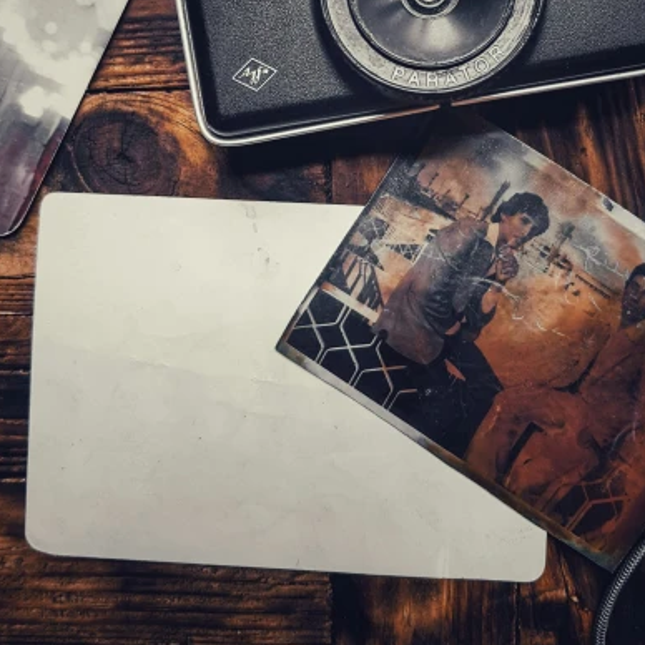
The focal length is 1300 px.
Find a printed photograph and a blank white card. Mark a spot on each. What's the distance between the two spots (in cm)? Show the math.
Printed photograph: at (529, 334), depth: about 31.9 cm
Blank white card: at (225, 409), depth: about 32.2 cm
Difference across the image: about 7.7 cm
Depth difference = 32.2 - 31.9 = 0.3 cm
Total distance = sqrt(difference across the image^2 + depth difference^2) = sqrt(7.7^2 + 0.3^2) = 7.7 cm
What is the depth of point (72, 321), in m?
0.324
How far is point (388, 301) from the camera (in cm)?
31.9
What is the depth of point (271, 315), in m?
0.321
